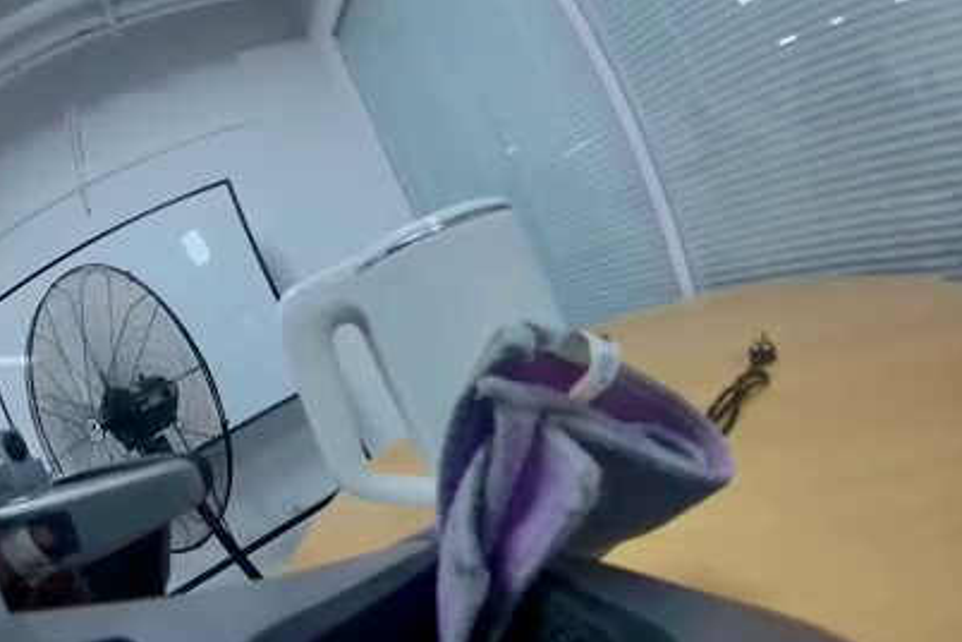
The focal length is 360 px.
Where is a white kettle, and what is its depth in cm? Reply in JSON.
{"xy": [460, 274], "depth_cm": 20.9}
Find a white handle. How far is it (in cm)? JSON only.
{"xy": [317, 307], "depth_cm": 20.5}
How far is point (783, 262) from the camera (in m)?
0.59
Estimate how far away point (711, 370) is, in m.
0.43
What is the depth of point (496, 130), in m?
1.01
